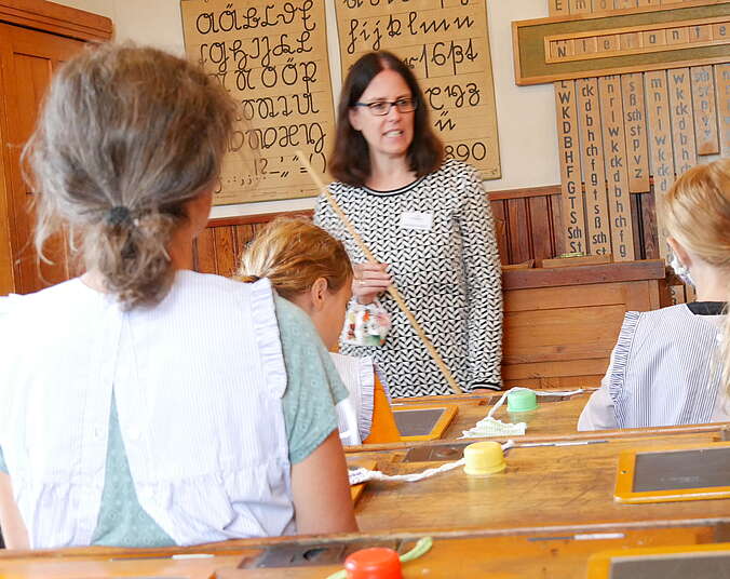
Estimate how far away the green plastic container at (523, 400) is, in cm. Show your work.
Edge pixels: (506, 400), (537, 400)
Actual size ≈ 6.6 cm
Size in pixels = 537 − 506 = 31 px
Focal length ≈ 960 px
Depth = focal length × actual size ÷ size in pixels = 960 × 6.6 ÷ 31 = 204.4 cm
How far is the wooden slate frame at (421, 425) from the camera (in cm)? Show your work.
Edge pixels: (393, 413), (457, 412)
Actual size ≈ 13.4 cm
Size in pixels = √((457 − 393)² + (413 − 412)²) = 64 px
Depth = focal length × actual size ÷ size in pixels = 960 × 13.4 ÷ 64 = 201.0 cm
